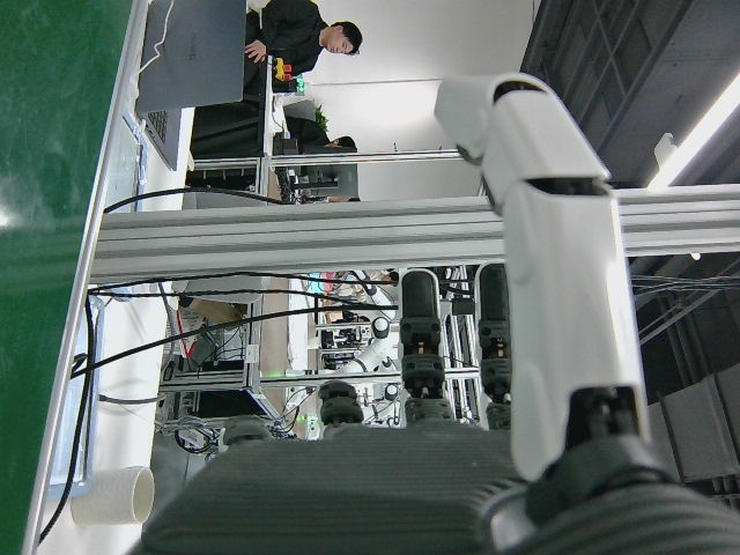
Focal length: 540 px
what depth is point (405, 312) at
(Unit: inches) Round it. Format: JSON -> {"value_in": 9}
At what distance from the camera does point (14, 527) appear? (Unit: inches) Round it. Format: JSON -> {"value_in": 10}
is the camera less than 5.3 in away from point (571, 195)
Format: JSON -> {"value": true}
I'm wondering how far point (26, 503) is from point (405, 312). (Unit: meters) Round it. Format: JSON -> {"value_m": 0.22}
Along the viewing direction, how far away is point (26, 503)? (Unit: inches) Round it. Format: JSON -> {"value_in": 11}
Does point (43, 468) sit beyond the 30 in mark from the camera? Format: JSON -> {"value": false}
